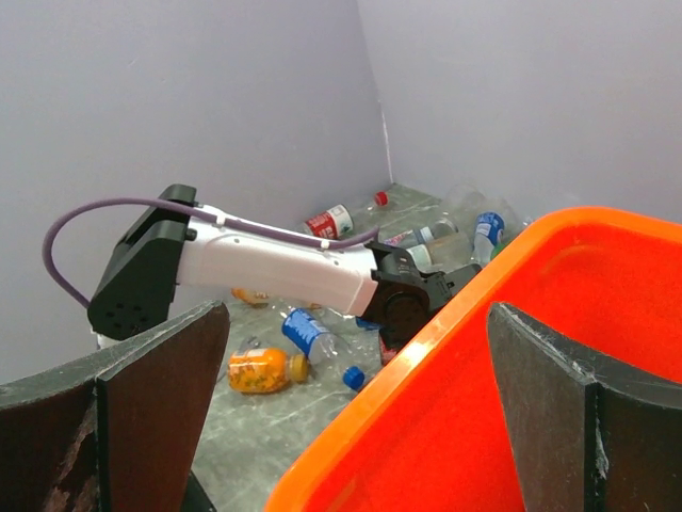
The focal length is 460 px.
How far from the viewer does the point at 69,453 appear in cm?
7.6

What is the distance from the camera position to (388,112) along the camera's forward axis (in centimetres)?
103.9

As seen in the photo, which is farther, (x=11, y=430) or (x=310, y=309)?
(x=310, y=309)

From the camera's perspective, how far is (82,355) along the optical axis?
83.0 centimetres

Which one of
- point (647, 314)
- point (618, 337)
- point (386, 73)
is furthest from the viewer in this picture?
point (386, 73)

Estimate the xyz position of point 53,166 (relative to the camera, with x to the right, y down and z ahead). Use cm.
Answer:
(-42.2, -13.1, 70.8)

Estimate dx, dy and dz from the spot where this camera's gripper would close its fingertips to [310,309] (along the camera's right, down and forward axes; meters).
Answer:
(-0.060, 0.082, 0.718)

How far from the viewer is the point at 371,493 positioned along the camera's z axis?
23.2cm

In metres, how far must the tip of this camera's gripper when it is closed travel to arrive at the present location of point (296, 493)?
0.109

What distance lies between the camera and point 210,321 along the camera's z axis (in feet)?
0.451

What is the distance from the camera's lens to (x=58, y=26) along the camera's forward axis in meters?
0.655

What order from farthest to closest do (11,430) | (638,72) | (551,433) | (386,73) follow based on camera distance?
(386,73), (638,72), (551,433), (11,430)

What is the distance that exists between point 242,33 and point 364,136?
0.354m

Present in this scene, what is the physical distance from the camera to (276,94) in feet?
2.911

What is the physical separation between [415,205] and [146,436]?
0.979 meters

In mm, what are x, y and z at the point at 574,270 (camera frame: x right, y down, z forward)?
(163, 10, 310)

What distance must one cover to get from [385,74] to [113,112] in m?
0.536

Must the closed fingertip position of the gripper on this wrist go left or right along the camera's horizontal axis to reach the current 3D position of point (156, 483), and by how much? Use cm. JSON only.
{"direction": "left", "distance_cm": 4.6}

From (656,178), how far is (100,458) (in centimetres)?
76.4

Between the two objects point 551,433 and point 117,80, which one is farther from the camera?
point 117,80

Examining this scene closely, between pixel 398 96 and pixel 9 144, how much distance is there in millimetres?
693

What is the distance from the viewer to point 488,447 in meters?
0.298

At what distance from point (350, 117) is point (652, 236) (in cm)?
81.5

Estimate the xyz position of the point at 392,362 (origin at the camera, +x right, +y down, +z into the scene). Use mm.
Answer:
(28, 57, 249)

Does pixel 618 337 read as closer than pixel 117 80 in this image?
Yes

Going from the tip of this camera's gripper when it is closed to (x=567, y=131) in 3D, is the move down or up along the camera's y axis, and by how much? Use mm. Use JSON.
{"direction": "up", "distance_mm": 218}

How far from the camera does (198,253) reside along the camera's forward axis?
1.316 ft
